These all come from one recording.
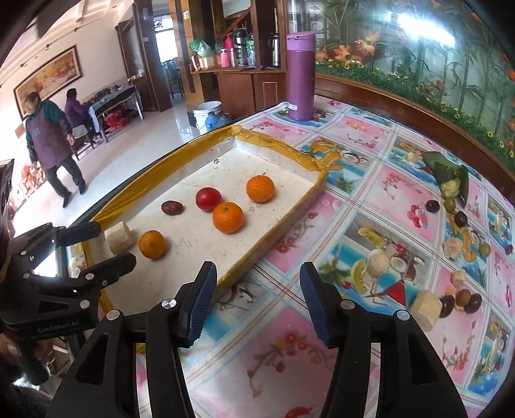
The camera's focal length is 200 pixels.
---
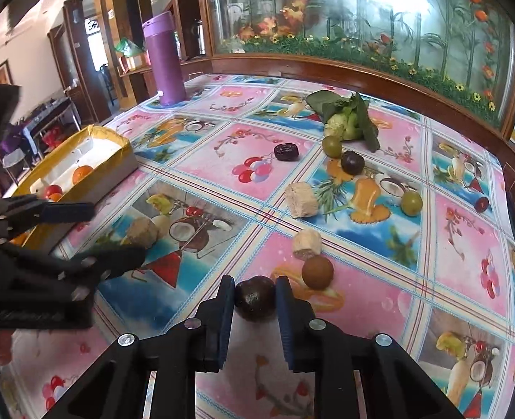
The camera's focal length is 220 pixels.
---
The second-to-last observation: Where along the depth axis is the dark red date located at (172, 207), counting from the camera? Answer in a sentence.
It's roughly 0.242 meters from the lens.

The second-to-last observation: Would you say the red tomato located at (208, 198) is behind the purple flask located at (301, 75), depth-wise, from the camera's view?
No

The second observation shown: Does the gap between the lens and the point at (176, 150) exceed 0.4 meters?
No

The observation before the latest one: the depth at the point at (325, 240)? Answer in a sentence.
I'd estimate 0.212 meters.

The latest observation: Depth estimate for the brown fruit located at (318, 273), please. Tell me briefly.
0.127 meters.

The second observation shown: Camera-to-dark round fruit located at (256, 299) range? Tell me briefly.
Looks like 0.115 meters.

